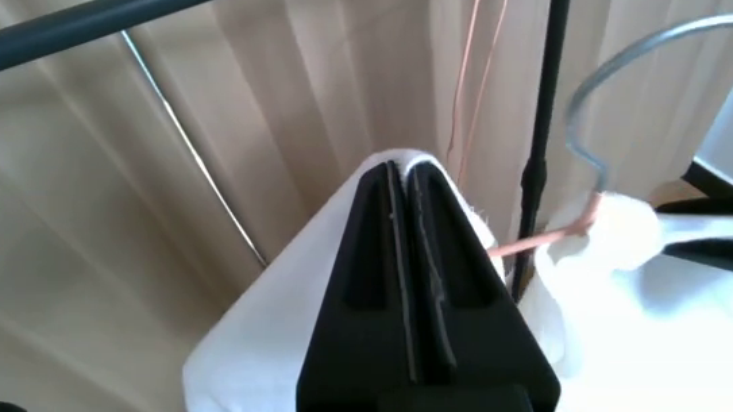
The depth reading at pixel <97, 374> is 34 inches.
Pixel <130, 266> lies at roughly 29 inches from the camera.
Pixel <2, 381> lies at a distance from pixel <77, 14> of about 30 inches.
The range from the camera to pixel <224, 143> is 26 inches.
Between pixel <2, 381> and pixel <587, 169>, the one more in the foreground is pixel <2, 381>.
